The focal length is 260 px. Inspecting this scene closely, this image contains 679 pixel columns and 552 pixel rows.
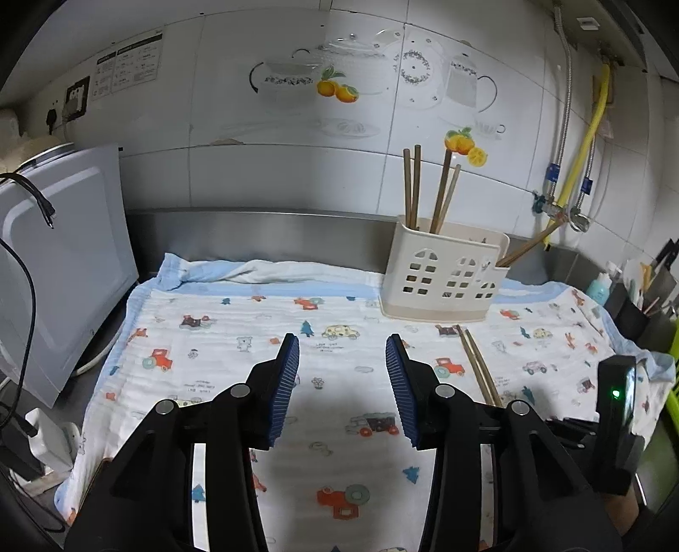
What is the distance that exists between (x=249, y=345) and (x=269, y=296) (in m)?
0.107

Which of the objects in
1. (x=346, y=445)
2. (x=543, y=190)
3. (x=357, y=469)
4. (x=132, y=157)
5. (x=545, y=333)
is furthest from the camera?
(x=543, y=190)

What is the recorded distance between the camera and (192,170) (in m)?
0.363

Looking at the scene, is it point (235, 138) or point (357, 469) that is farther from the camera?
point (235, 138)

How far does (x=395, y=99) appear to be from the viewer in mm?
345

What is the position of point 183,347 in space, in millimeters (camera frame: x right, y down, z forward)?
(-201, 92, 278)

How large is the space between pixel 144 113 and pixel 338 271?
18.09 inches

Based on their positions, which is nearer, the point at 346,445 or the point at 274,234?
the point at 346,445

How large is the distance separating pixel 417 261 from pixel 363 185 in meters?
0.167

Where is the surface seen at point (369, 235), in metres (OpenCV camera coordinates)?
(0.046, -0.066, 0.436)

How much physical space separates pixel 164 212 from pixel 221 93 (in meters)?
0.221

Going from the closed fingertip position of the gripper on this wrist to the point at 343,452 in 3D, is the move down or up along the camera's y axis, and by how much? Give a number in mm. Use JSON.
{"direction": "down", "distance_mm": 132}

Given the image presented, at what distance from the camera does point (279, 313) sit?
0.365m

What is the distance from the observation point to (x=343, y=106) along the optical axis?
0.347 meters

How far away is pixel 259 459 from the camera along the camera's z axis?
0.185m

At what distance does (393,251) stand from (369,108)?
0.231 m

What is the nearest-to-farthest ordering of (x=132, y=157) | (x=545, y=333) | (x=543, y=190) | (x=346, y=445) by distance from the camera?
(x=346, y=445)
(x=132, y=157)
(x=545, y=333)
(x=543, y=190)

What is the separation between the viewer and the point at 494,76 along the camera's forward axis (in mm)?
318

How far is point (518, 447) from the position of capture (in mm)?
47

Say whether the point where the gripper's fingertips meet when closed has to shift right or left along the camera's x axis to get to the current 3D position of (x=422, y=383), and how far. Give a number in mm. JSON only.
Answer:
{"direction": "right", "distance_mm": 29}

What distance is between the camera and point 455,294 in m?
0.365

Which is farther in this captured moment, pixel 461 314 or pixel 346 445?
pixel 461 314

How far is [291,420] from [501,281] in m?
0.361

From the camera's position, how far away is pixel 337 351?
12.57 inches

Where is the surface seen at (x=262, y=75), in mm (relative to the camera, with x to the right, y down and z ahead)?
(-123, -304, 301)

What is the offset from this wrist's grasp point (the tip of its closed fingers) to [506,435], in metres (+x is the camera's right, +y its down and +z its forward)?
(0.049, 0.013, -0.075)

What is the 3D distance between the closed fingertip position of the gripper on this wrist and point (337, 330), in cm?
22.6
